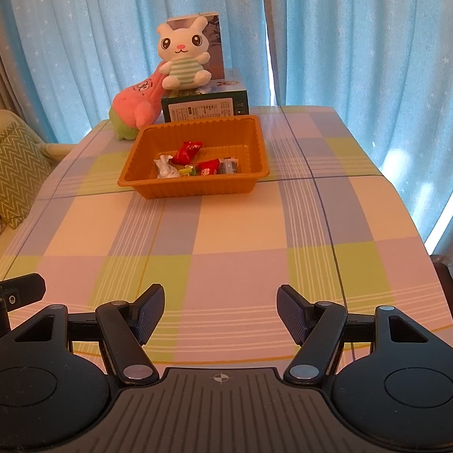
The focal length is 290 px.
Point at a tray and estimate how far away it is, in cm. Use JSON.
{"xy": [237, 137], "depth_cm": 62.4}
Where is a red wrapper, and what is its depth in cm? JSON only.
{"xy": [188, 151], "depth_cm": 59.6}
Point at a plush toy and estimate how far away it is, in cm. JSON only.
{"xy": [182, 48], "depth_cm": 55.9}
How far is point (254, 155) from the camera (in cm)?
56.0
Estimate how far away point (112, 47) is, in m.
0.868
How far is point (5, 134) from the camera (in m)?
1.038
